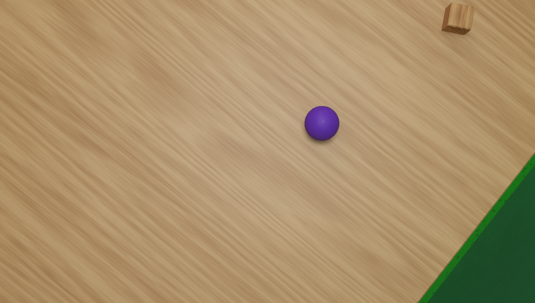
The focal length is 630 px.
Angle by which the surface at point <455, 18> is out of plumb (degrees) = 90
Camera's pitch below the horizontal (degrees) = 87
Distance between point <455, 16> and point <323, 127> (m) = 0.215
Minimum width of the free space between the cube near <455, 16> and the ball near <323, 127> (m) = 0.175
